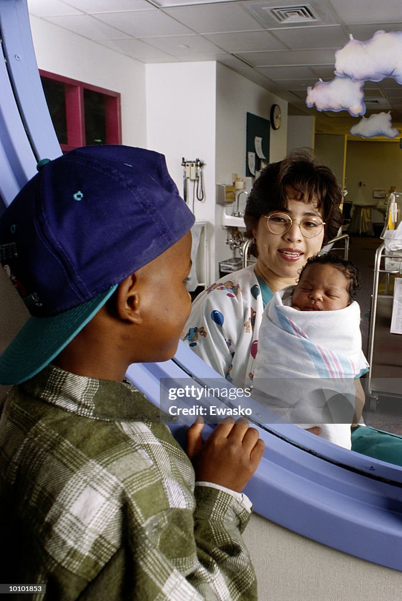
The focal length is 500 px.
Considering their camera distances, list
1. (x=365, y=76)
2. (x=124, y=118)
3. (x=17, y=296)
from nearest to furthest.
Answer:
(x=17, y=296) → (x=365, y=76) → (x=124, y=118)

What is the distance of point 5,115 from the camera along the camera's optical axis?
54 centimetres

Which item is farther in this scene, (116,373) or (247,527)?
(247,527)

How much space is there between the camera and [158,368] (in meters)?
0.53

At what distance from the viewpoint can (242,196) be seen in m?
4.63

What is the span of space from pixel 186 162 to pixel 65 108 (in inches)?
46.6

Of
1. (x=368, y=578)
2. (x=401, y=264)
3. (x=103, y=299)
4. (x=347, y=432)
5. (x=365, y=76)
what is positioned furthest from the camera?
(x=401, y=264)

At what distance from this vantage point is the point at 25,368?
37 centimetres

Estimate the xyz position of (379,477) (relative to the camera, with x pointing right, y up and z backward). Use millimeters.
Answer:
(169, -168, -474)

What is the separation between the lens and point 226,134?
4.52 metres

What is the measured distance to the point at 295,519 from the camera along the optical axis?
1.53 feet

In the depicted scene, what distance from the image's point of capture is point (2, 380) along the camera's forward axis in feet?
1.30

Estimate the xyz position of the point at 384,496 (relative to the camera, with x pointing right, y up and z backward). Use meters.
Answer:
(0.17, -0.18, -0.46)

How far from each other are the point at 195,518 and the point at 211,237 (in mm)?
4125

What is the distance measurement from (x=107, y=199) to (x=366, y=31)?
128 inches

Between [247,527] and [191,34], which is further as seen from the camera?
[191,34]

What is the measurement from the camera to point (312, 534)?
18.3 inches

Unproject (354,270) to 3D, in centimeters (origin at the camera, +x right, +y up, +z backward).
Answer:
(26, 5, -85)

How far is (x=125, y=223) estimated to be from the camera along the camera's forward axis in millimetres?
359

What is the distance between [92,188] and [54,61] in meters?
3.33

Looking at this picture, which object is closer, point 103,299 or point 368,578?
point 103,299

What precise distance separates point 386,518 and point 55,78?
3434 mm

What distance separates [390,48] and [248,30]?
2832 millimetres
